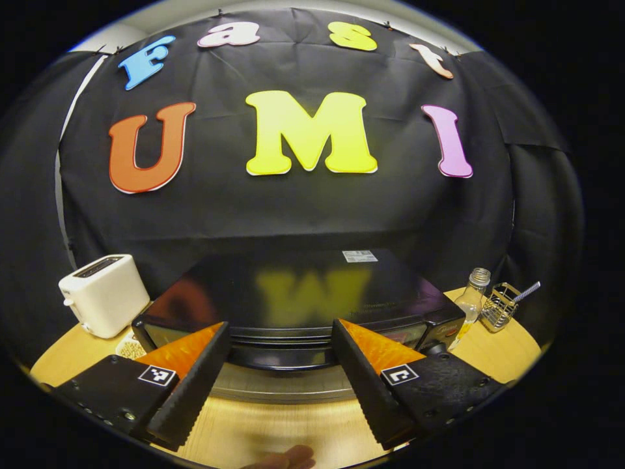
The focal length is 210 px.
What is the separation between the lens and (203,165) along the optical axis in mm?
414

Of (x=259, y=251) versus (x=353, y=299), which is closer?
(x=353, y=299)

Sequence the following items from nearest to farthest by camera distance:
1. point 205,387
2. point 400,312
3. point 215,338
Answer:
point 205,387
point 215,338
point 400,312

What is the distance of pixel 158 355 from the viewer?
2.72 inches

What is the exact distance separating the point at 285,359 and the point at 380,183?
463 mm

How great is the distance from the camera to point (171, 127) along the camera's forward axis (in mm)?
383

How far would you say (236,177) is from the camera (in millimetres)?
430

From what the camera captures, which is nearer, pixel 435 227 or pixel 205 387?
pixel 205 387

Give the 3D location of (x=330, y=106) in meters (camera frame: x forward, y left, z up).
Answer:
(0.444, -0.060, 0.374)

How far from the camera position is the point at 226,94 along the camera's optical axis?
402 mm

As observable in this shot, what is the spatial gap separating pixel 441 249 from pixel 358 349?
0.561 m

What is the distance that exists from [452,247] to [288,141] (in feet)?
1.878

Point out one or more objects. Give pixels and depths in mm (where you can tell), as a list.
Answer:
- black electric oven [286,293]: 189 mm
- glass bottle [472,296]
- wire holder [504,303]
- small bowl [131,349]: 207 mm
- white toaster [105,294]

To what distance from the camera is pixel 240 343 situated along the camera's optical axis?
0.125 metres

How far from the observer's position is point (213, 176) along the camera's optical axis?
0.421m

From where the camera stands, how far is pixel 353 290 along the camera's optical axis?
0.637 ft

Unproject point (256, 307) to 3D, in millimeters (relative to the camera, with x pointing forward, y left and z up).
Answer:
(164, 46, -72)

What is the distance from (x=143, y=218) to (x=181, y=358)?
500mm
